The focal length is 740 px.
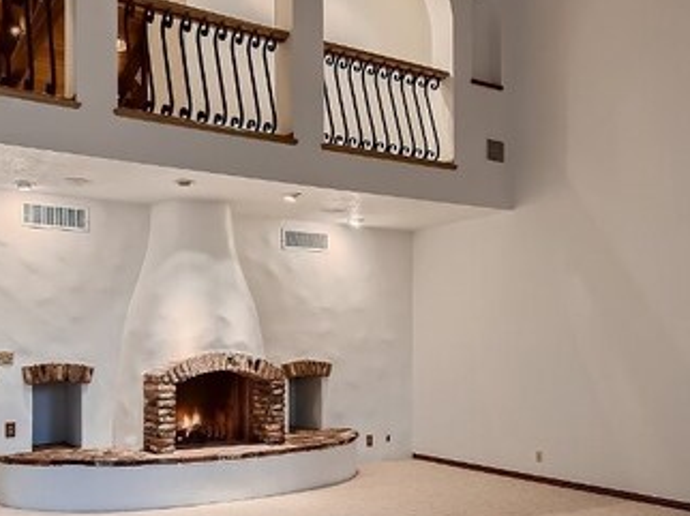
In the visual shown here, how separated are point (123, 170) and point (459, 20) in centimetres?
388

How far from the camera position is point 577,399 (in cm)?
695

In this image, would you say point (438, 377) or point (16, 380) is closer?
point (16, 380)

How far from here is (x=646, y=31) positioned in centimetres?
687

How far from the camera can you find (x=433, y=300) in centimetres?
856

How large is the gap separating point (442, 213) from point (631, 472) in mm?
3039

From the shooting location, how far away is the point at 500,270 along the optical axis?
783 cm

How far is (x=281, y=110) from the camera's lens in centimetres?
623

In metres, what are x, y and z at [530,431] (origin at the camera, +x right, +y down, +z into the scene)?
(1.80, 1.72, 7.34)

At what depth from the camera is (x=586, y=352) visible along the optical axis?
693 cm

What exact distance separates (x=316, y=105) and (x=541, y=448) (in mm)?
3867

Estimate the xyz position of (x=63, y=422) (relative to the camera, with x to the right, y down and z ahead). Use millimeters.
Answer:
(-2653, 1547, 6578)

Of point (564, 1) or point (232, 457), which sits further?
point (564, 1)

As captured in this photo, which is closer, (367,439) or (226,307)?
(226,307)

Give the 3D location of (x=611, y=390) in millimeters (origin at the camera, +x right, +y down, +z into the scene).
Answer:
(2319, 1192, 6692)

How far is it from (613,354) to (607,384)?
27 cm

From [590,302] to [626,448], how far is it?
1.32m

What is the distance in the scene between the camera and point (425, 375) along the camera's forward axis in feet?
28.1

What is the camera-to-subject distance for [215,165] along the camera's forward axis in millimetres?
5682

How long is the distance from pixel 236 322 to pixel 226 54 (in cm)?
254

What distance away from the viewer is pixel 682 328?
20.6 ft

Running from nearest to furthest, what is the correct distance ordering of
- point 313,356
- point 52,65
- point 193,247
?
point 52,65
point 193,247
point 313,356

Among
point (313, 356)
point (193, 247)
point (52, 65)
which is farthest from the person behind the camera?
point (313, 356)
